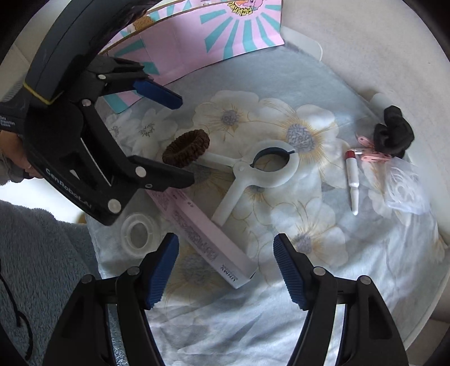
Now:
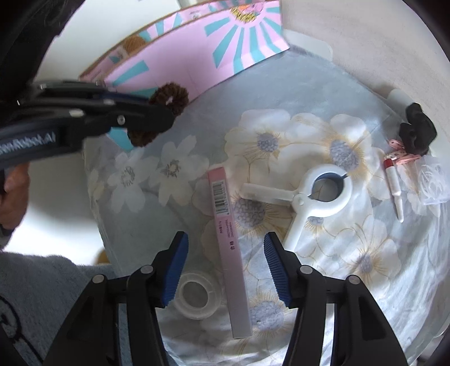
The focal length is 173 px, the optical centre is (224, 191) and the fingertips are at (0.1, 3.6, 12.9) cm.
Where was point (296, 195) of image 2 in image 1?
[237, 162]
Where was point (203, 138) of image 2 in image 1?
[178, 108]
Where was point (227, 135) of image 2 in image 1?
[198, 108]
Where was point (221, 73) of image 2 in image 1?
[211, 57]
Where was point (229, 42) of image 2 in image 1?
[222, 31]
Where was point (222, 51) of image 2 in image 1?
[214, 38]
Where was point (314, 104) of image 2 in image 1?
[286, 92]
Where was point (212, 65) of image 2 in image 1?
[203, 49]
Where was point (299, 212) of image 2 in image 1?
[238, 177]
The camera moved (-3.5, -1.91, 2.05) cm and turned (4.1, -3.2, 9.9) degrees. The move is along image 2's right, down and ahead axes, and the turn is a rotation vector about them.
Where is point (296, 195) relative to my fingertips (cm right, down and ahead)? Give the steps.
In image 1: (237, 162)
Lens distortion: small
Without the rotation = (237, 162) rotated by (-4.1, 3.2, -9.9) degrees = (242, 172)
Shift in x = 242 - 296 = -54 px
Pixels from centre = 242 - 224 = 18 px
Depth = (focal length * move right - pixels from centre * move ahead) / shift = (173 * (-3.5) - 18 * 2.05) / (-54) = (-605.5 - 36.9) / (-54) = -642.4 / (-54) = 11.9 cm
Right of the camera ~ 5.3 cm
Down from the camera ~ 0.3 cm
From the fingertips = (right, down, depth) - fingertips = (5.3, 0.3, 11.9) - (0.1, 3.6, 12.9) = (5.2, -3.3, -1.0) cm
Between the fingers? no
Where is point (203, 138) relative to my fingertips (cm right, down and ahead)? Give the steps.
In image 1: (178, 108)
Lens distortion: too large to triangulate
Depth ~ 16.3 cm
Right of the camera ~ -2.1 cm
Down from the camera ~ -5.1 cm
From the fingertips = (right, down, depth) - fingertips = (-2.1, -5.1, 16.3) - (0.1, 3.6, 12.9) = (-2.2, -8.7, 3.4) cm
Between the fingers? no
